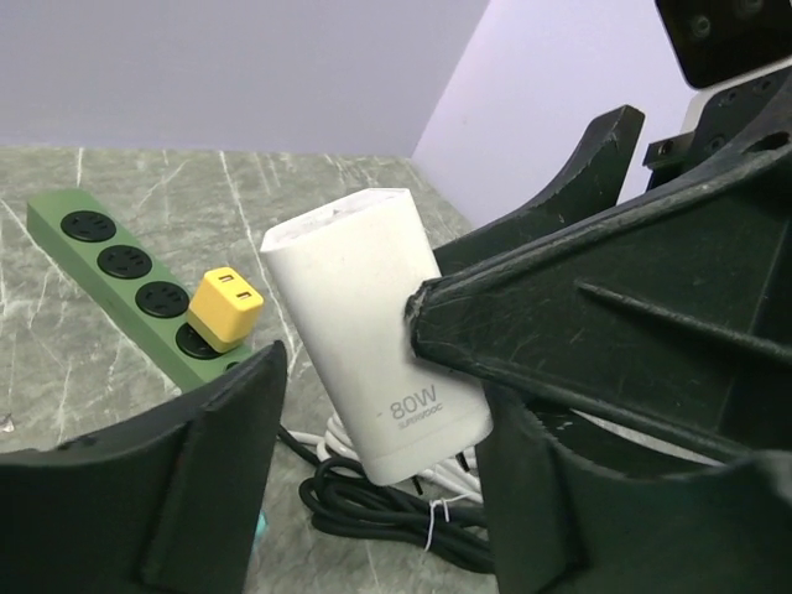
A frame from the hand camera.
If the green power strip at (124, 266) got shoved away from the charger at (371, 334), would it move to the right from the camera's view? Return JSON. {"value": "no"}
Which direction word would guide someone correctly about where the yellow adapter at (227, 307) is relative to the charger at (371, 334), left or right? Return JSON. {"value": "left"}
If the rule is 'grab the green power strip at (124, 266) unless it is closer to the camera than the charger at (371, 334)', should the green power strip at (124, 266) be grabbed? Return JSON. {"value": "yes"}
Pushed sideways the short way to the frame's border, which border does the green power strip at (124, 266) hit, left or right? Return JSON. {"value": "left"}
